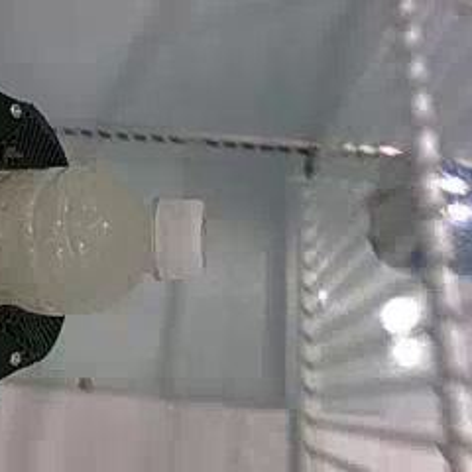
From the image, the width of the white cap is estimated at 2 cm.
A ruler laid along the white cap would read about 3 cm.
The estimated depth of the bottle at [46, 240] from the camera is 14 cm.
